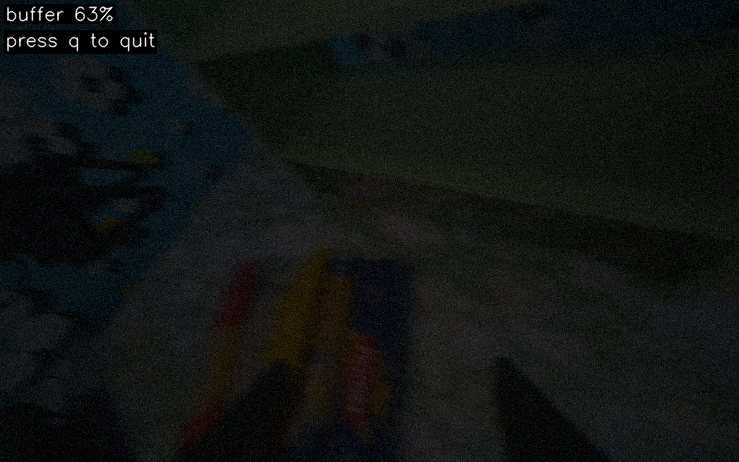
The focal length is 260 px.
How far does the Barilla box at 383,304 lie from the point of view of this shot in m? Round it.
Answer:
Around 0.32 m.
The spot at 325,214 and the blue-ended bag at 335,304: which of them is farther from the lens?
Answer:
The spot at 325,214, by depth.
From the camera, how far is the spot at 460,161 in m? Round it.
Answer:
The camera is 0.27 m from the spot at 460,161.
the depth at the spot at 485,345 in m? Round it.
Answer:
Maybe 0.29 m.
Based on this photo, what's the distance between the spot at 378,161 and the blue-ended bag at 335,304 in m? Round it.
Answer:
Approximately 0.19 m.
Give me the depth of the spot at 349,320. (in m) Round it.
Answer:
That's 0.33 m.
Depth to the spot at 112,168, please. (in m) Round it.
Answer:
Approximately 0.30 m.
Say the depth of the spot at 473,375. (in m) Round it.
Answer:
Maybe 0.28 m.
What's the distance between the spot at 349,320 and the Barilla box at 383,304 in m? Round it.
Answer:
Close to 0.05 m.
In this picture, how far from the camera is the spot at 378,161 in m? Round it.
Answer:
Somewhere near 0.31 m.
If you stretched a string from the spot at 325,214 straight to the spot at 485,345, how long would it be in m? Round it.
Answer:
I get 0.33 m.
